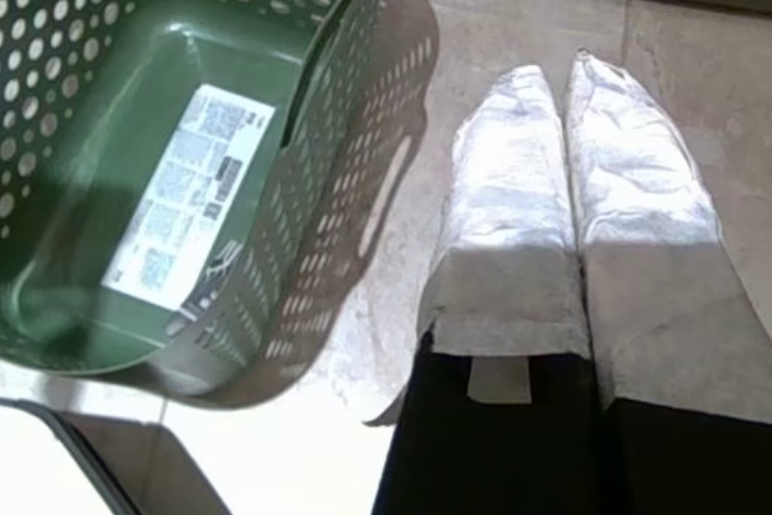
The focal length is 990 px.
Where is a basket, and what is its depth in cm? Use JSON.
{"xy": [31, 135], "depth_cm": 77.6}
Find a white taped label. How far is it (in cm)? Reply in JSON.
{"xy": [187, 201], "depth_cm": 83.5}
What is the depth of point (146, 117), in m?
0.86
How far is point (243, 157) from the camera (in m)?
0.86
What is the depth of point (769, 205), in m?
0.88
